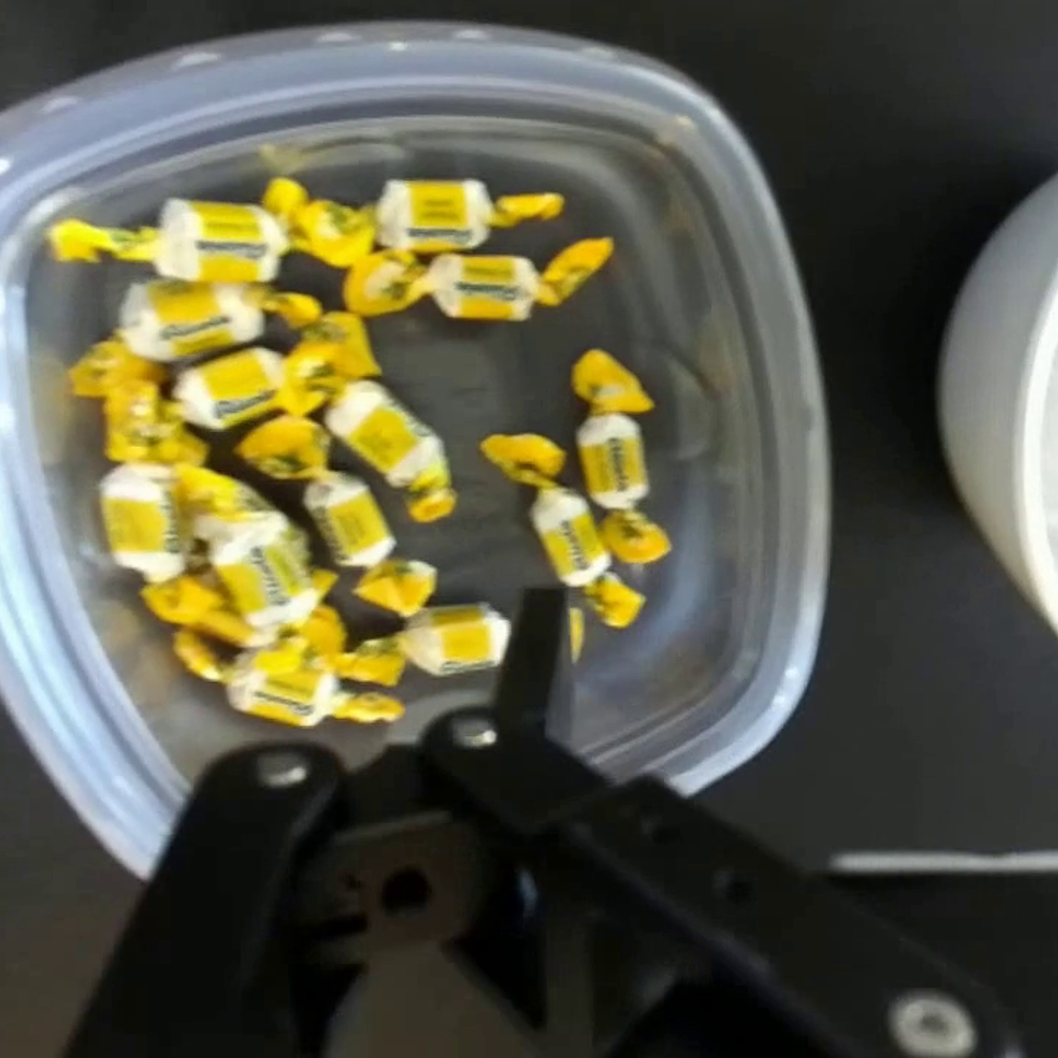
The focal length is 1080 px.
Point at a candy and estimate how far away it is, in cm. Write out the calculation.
Pixel: (438, 215)
Edges: (375, 217), (559, 214)
Span in pixels = sqrt((559 - 375)^2 + (217 - 214)^2) = 184 px
Real span ≈ 4.2 cm
Depth = focal length * real span / span in pixels = 1080 * 4.2 / 184 = 24.7 cm
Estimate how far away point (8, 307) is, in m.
0.198
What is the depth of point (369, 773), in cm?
11.7
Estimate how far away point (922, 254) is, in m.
0.298
